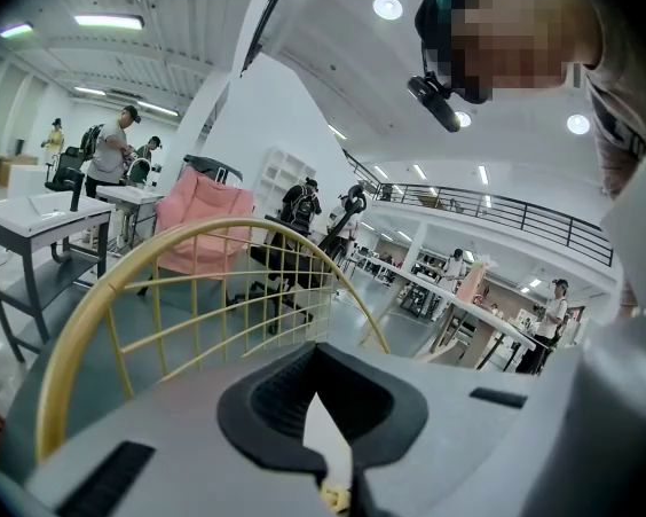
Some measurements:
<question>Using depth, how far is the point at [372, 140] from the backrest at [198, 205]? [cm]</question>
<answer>About 856.9 cm.</answer>
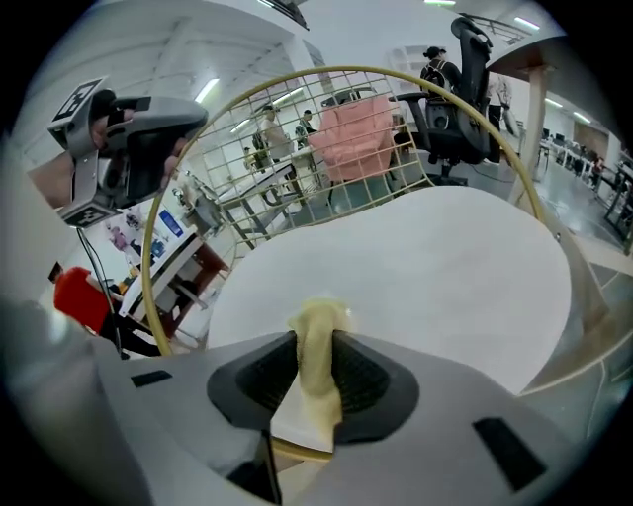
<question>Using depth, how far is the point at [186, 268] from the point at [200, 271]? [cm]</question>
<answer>About 11.6 cm.</answer>
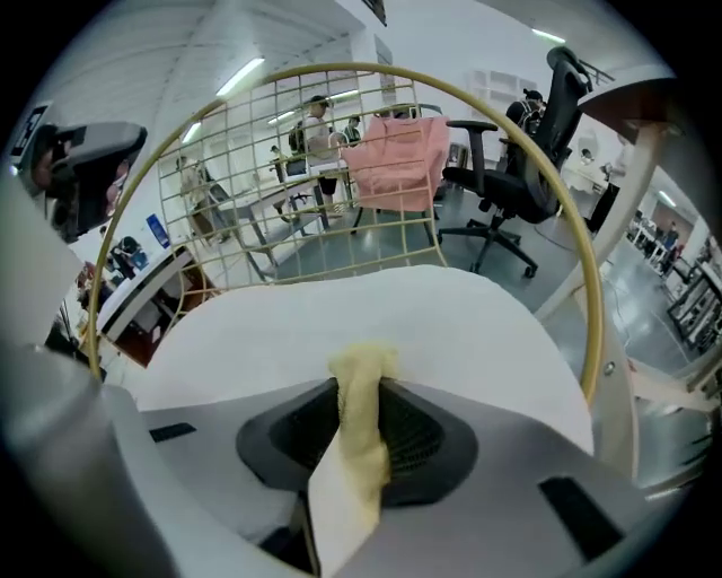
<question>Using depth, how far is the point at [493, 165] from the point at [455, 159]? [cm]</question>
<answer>About 54.0 cm.</answer>
